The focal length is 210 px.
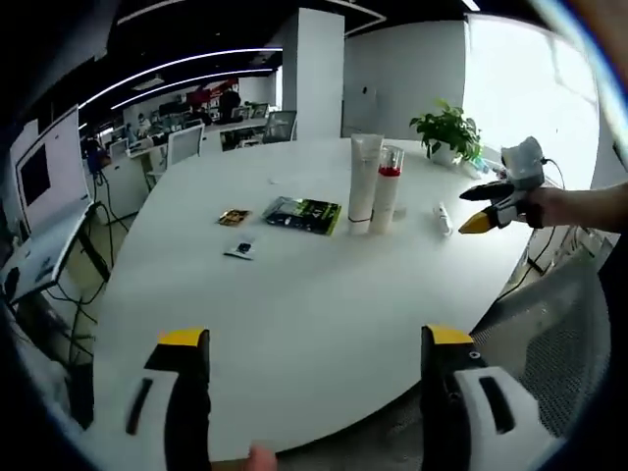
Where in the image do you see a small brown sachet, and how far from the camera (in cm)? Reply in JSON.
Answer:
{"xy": [233, 217], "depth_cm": 43.4}

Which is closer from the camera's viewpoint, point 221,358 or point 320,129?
point 221,358

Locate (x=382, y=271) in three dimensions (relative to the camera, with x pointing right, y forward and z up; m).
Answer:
(0.101, 0.312, -0.056)

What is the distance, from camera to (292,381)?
180 mm

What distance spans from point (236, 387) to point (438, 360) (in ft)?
0.67

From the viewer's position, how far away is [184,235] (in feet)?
1.25

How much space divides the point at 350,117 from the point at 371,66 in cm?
108.3

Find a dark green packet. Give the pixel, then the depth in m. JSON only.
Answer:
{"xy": [302, 214], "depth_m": 0.438}

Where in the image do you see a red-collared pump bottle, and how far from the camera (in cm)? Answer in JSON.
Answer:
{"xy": [386, 188], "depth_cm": 34.2}

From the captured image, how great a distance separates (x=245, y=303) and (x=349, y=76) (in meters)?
4.07

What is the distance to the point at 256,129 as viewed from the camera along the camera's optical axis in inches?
91.29

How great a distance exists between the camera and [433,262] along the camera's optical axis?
0.33 meters

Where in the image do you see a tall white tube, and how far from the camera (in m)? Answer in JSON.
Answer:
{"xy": [362, 183], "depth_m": 0.324}

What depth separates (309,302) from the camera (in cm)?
26.6

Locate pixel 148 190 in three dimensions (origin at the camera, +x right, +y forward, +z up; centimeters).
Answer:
(-212.2, 190.7, 56.3)

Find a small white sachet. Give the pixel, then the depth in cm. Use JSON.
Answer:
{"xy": [241, 251], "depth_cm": 34.0}

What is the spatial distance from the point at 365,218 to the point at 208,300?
0.29 metres

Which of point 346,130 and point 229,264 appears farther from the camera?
point 346,130

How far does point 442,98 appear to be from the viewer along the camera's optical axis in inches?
71.37

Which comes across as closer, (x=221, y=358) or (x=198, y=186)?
(x=221, y=358)

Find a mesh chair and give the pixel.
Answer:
(550, 334)

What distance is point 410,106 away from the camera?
2.25m

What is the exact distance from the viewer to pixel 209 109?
330.8cm
